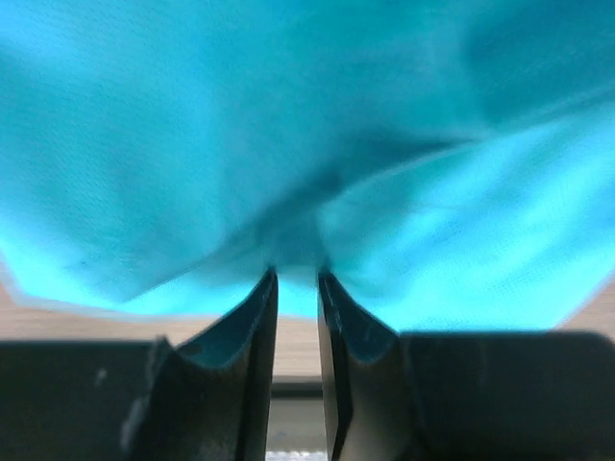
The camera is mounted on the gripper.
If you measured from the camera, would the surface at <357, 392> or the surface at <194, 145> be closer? The surface at <357, 392>.
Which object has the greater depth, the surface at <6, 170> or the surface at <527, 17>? The surface at <6, 170>.
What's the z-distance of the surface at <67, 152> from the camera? Roughly 4.6 inches.
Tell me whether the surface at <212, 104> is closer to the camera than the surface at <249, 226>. Yes.
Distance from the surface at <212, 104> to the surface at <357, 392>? Roughly 3.4 inches.
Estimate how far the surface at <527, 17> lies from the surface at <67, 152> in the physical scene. Roughly 5.2 inches.
